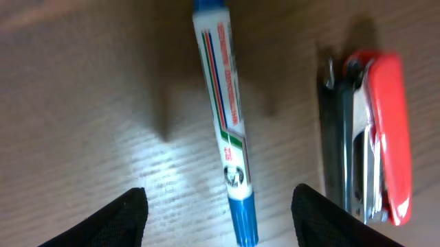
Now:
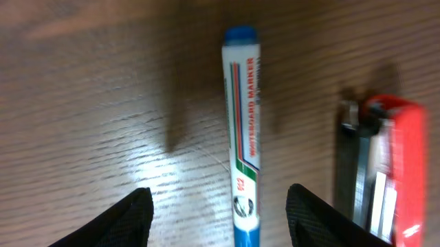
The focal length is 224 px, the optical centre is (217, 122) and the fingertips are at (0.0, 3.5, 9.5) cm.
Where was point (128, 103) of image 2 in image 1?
[112, 89]
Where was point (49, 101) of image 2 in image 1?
[33, 91]
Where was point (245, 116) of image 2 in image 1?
[223, 85]
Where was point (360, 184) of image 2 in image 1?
[347, 142]
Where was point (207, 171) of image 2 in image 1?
[197, 146]
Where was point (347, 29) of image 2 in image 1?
out of view
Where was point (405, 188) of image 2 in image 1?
[390, 141]
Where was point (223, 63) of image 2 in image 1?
[195, 32]
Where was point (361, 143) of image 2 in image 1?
[342, 99]
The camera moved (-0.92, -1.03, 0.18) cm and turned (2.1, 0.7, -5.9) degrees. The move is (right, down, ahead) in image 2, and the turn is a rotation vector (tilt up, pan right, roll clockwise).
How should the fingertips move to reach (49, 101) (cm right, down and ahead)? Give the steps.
Same point in image 1: (33, 91)
Lens distortion: small
Without the rotation = (33, 91) rotated by (-2.1, -0.7, 5.9) degrees = (33, 80)
Parallax in y = 80 - 101 = -21 px
Pixels from centre = 80 - 122 = -42 px
Depth = (focal length * move down - pixels from centre * move ahead) / parallax = (224 * (-1.03) - (-42) * 0.18) / (-21) = (-230.72 - (-7.56)) / (-21) = -223.16 / (-21) = 10.6 cm
Right of the camera ~ -8.1 cm
Down from the camera ~ -1.0 cm
Offset = (right, down, depth) - fingertips = (-8.1, -1.0, 10.6) - (0.0, 3.5, 9.5) = (-8.1, -4.5, 1.1) cm
Is that point where the fingertips would close? no
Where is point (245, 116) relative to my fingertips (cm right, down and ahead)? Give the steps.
Same point in image 1: (223, 85)
Lens distortion: small
Without the rotation = (223, 85) rotated by (-2.1, -0.7, 5.9) degrees = (224, 94)
Parallax in y = 94 - 116 = -22 px
Pixels from centre = 94 - 122 = -28 px
Depth = (focal length * move down - pixels from centre * move ahead) / parallax = (224 * (-1.03) - (-28) * 0.18) / (-22) = (-230.72 - (-5.04)) / (-22) = -225.68 / (-22) = 10.3 cm
Right of the camera = (x - centre x) * depth / focal length = (245 - 217) * 10.3 / 224 = 1.3 cm
Down from the camera = (y - centre y) * depth / focal length = (116 - 122) * 10.3 / 224 = -0.3 cm
Offset = (right, down, depth) - fingertips = (1.3, -0.3, 10.3) - (0.0, 3.5, 9.5) = (1.3, -3.8, 0.8) cm
Is that point where the fingertips would close? no
